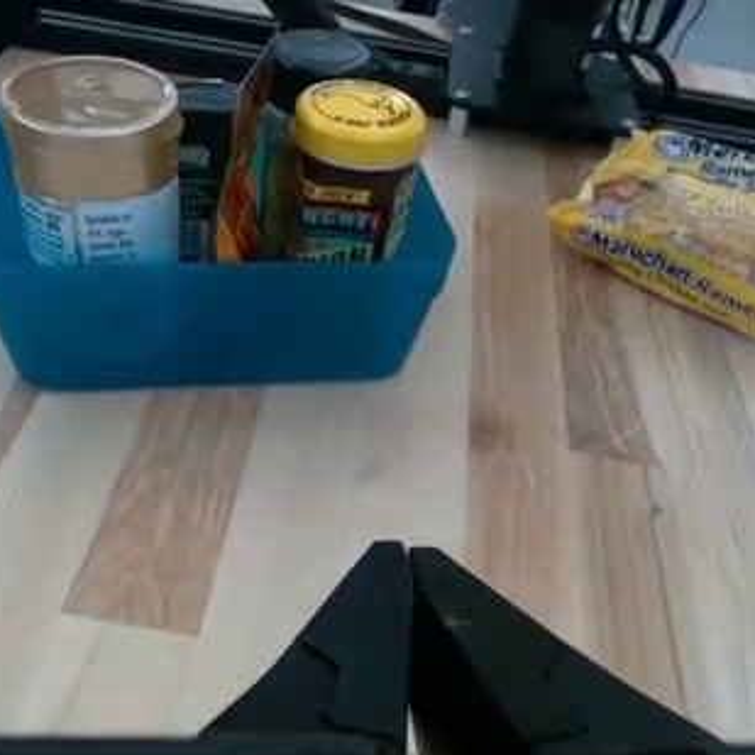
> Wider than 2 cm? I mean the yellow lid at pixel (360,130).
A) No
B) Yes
B)
